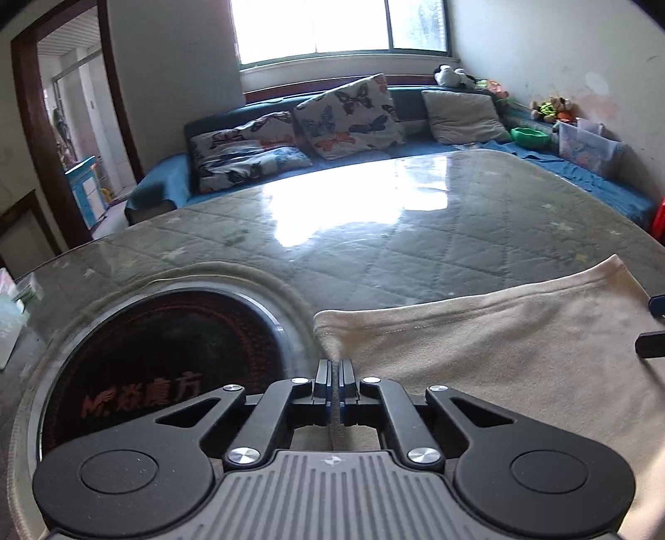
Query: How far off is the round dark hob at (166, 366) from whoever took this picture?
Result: Approximately 196 mm.
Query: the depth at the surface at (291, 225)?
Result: Approximately 325 mm.
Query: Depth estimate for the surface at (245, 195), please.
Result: Approximately 420 mm.
